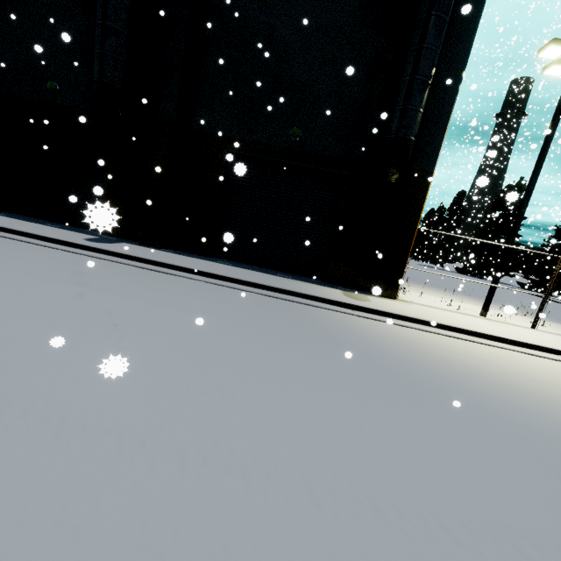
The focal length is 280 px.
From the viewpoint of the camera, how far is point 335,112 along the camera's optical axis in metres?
10.7

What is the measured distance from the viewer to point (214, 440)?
10.0 ft

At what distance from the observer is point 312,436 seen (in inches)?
134

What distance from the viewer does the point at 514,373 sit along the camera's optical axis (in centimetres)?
680

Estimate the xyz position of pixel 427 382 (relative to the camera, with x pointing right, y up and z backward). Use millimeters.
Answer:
(2830, -1968, -5406)

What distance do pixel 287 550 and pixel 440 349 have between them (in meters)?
6.76

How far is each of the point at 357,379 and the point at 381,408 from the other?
790 millimetres

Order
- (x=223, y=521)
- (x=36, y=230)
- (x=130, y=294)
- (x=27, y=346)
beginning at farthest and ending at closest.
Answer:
1. (x=36, y=230)
2. (x=130, y=294)
3. (x=27, y=346)
4. (x=223, y=521)

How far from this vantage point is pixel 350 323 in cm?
807

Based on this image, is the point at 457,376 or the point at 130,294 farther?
the point at 130,294

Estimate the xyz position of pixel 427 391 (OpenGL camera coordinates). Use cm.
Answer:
(264, -200, -505)

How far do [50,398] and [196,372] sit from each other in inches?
66.6

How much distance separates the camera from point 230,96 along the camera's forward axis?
35.9 ft

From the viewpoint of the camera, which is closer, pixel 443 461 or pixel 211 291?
pixel 443 461

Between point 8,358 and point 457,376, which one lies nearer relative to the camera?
point 8,358

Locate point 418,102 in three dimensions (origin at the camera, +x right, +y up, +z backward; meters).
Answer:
(4.23, 5.47, -8.59)

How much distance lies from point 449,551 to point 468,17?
13880 millimetres

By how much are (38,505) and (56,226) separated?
13.2m

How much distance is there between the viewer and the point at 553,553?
257 centimetres

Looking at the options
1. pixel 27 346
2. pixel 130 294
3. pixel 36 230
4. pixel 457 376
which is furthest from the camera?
pixel 36 230

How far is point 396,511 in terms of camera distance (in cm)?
266

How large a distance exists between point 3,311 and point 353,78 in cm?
1231

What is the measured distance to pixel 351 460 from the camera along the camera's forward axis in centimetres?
316
